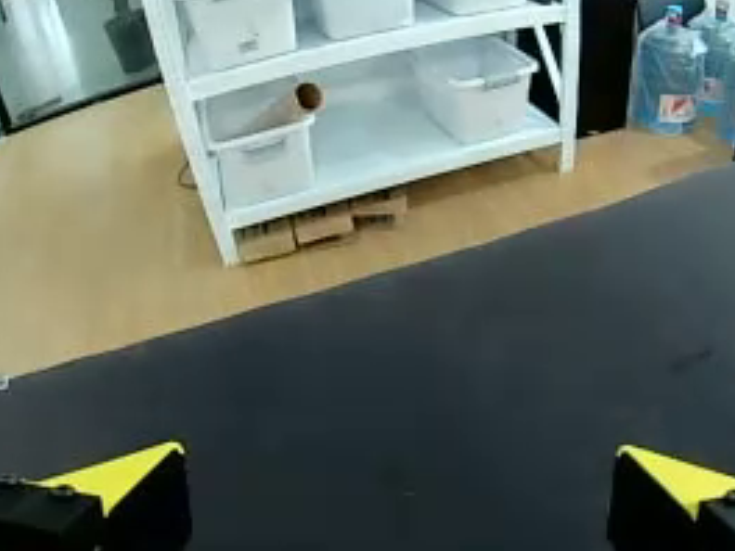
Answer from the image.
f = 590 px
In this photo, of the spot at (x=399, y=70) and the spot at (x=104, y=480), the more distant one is the spot at (x=399, y=70).
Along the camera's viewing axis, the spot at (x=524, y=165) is 187cm out.
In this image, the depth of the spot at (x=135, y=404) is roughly 40cm.
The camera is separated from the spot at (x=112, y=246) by 181cm.
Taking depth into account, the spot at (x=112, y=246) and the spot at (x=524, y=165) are 139cm apart.
